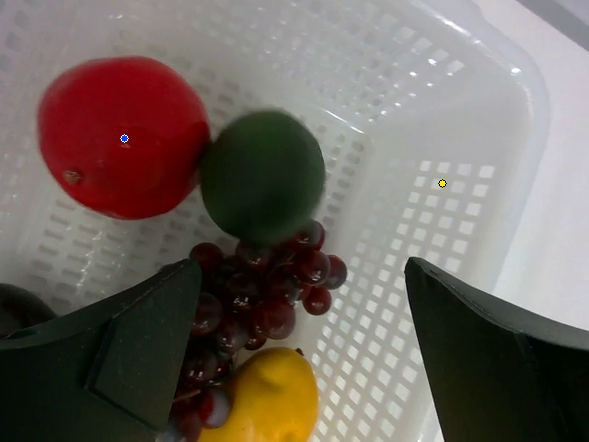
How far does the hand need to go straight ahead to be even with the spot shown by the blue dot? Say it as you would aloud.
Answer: four centimetres
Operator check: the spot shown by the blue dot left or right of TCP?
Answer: left
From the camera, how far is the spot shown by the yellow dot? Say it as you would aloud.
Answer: twenty centimetres
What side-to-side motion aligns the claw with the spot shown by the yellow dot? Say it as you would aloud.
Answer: right by eight centimetres
